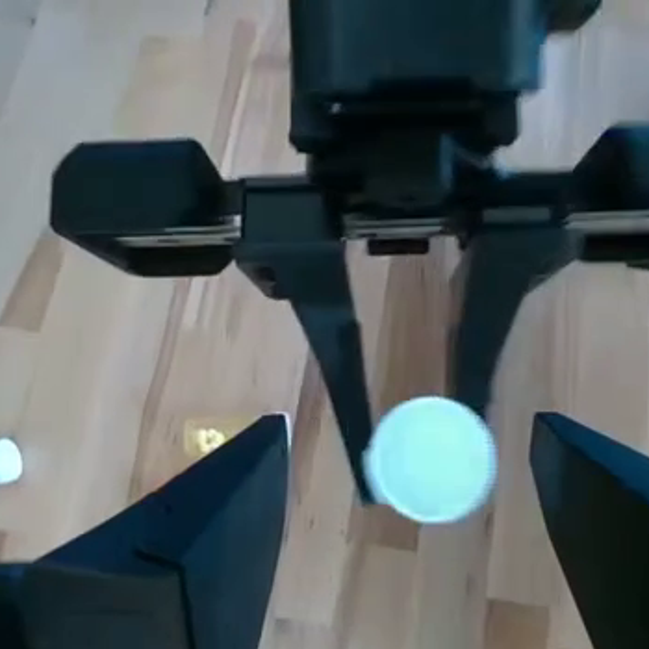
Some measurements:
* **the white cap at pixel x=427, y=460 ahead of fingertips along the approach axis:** 0.021 m
